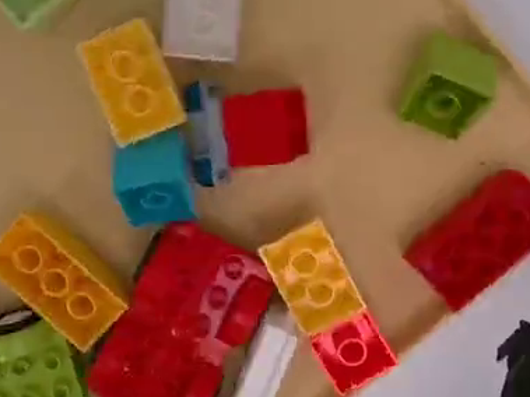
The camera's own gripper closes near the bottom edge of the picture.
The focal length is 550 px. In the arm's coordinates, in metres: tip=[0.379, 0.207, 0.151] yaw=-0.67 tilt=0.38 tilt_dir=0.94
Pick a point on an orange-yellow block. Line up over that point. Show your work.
Orange-yellow block: pixel (313, 278)
Where the gripper would land: (241, 222)
Gap right in the picture ≈ 0.033 m
Gap up in the picture ≈ -0.022 m
Picture right, in the arm's axes = (cos(yaw), sin(yaw)) = (cos(-0.67), sin(-0.67)) = (0.784, -0.621)
Picture up, in the arm's axes = (-sin(yaw), cos(yaw)) = (0.621, 0.784)
Move = gap right * picture right + gap up * picture up = 0.033 * (0.784, -0.621) + (-0.022) * (0.621, 0.784) = (0.012, -0.038) m
Goal = tip + move = (0.379, 0.207) + (0.012, -0.038) = (0.391, 0.169) m
Length of the move = sqrt(0.012^2 + (-0.038)^2) = 0.040 m
Lined up before the move (within 0.02 m)? 0.040 >= 0.02, so no
